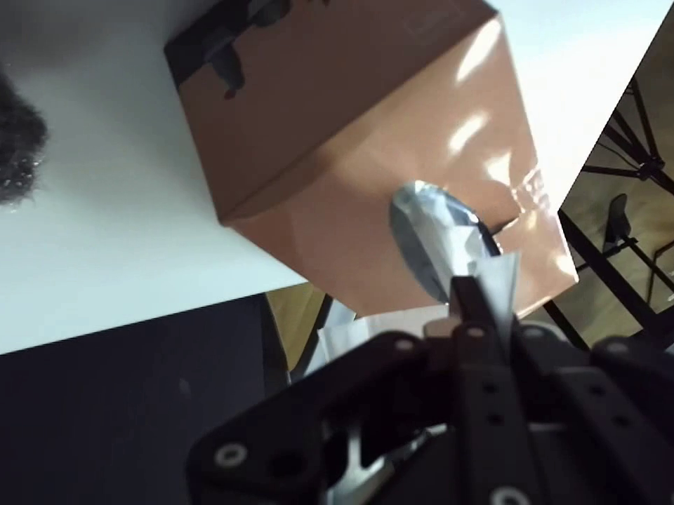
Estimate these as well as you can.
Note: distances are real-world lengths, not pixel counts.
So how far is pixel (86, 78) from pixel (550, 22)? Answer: 28 centimeters
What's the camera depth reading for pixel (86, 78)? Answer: 26 centimeters
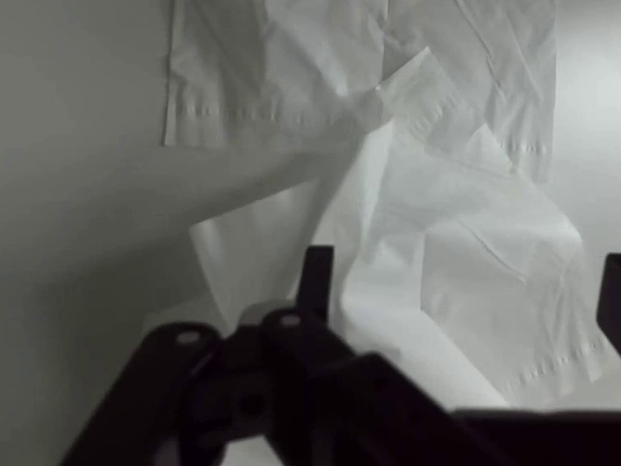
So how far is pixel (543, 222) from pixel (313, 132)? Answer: 13 centimeters
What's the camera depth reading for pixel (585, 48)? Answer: 33 centimeters
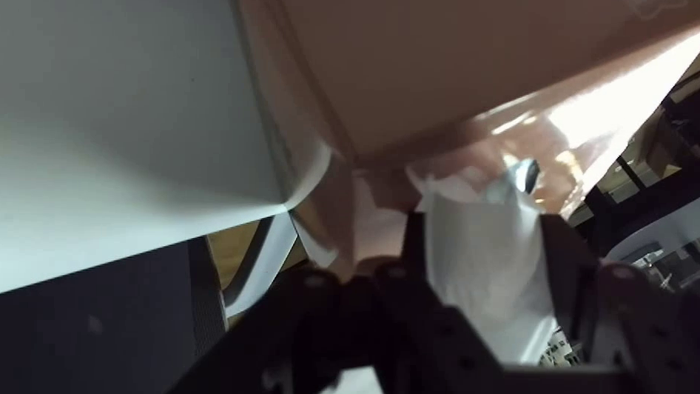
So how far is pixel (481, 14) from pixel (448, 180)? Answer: 5 centimeters
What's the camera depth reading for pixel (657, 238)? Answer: 123 centimeters
